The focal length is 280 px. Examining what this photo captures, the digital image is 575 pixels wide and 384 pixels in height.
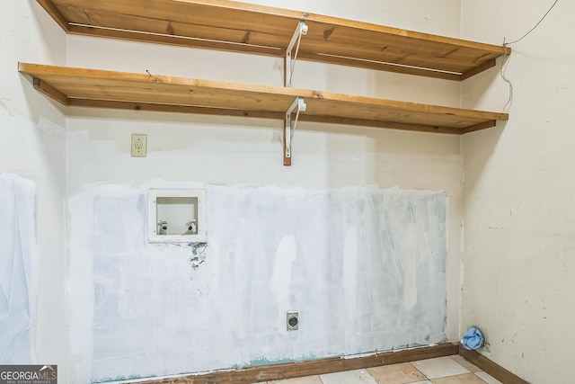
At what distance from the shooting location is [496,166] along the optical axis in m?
1.61

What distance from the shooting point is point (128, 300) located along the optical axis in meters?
1.42

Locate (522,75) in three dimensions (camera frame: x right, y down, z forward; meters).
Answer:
(1.23, -0.61, 1.48)

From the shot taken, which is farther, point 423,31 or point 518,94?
point 423,31

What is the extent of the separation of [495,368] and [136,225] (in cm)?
209

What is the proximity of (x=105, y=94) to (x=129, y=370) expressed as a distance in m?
1.35

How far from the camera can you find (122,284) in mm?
1414

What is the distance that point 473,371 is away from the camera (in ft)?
5.36

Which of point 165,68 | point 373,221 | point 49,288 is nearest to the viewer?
point 49,288

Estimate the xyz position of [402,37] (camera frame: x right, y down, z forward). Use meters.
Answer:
(0.57, -0.77, 1.41)

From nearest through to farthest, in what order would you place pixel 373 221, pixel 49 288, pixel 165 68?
1. pixel 49 288
2. pixel 165 68
3. pixel 373 221

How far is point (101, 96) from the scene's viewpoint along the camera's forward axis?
4.40ft

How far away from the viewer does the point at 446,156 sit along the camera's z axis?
183cm

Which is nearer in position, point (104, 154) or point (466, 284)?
point (104, 154)

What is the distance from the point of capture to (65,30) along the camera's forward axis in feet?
4.34

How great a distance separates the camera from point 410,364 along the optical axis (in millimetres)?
1708

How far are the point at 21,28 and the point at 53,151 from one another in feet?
1.55

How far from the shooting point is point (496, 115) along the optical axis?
1.52 meters

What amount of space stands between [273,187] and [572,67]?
1.49 metres

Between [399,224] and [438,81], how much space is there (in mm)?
962

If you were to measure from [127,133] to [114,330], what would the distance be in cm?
98

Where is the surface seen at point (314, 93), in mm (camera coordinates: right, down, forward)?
(123, -444, 1270)

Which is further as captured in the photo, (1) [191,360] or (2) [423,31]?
(2) [423,31]
